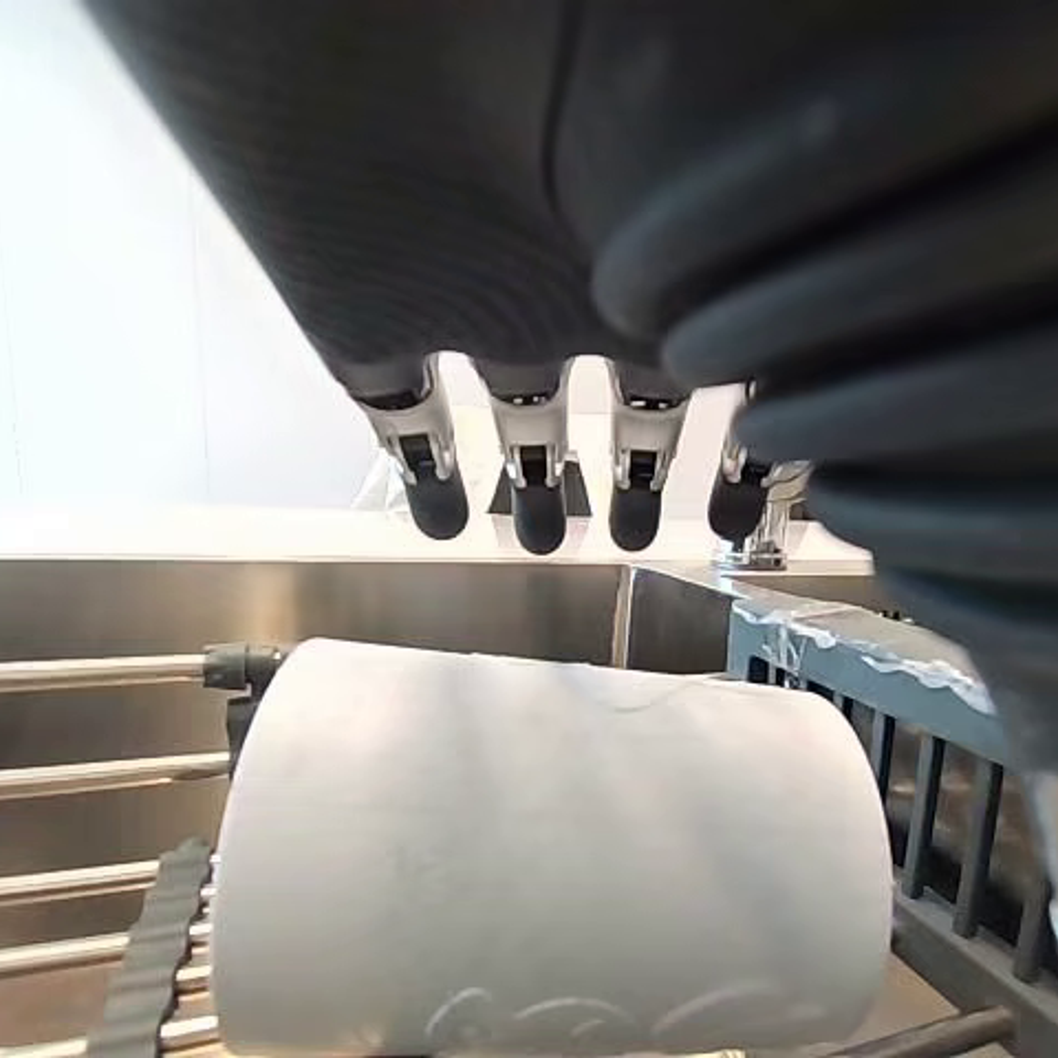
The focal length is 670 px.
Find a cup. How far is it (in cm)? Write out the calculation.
Position in the image: (552, 860)
Opposite edges: (217, 848), (887, 848)
Size in pixels = 887 - 217 = 670 px
Real size ≈ 9.4 cm
Distance = focal length * real size / size in pixels = 670 * 9.4 / 670 = 9.4 cm
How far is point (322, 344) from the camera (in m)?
0.089
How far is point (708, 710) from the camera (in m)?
0.110
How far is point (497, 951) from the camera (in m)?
0.087
